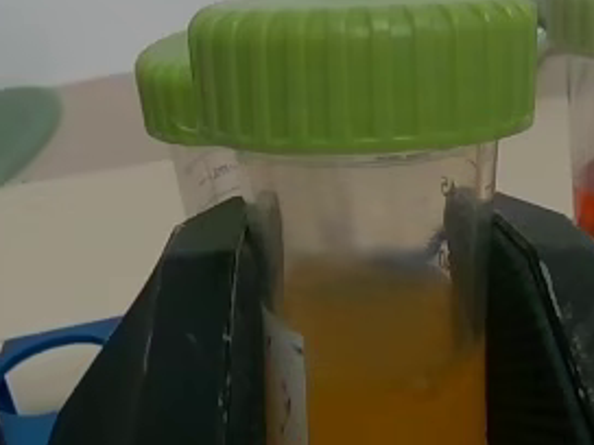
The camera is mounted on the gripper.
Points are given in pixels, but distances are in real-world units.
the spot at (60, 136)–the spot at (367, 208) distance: 17in
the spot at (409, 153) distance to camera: 3in
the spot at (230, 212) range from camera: 4in
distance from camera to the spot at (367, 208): 3in
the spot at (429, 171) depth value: 3in
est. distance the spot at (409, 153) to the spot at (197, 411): 1in
